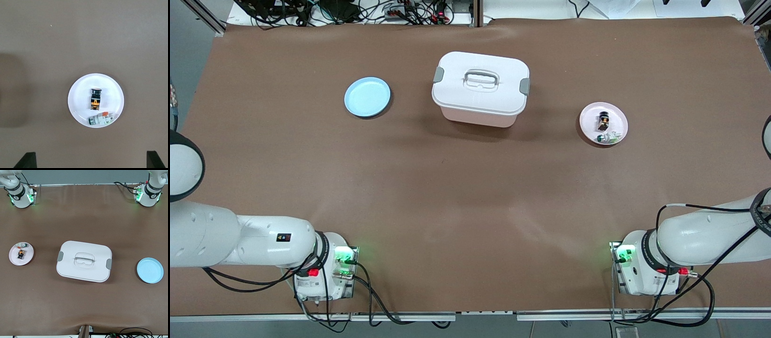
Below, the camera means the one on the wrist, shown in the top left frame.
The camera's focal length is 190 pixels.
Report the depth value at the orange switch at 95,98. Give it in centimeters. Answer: ~59.4 centimeters
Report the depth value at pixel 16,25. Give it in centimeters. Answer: ~62.1 centimeters
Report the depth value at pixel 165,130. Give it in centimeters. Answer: ~61.7 centimeters
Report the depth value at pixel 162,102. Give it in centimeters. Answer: ~60.3 centimeters
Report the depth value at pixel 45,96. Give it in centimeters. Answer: ~64.9 centimeters
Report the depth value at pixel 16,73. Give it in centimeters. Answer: ~64.7 centimeters
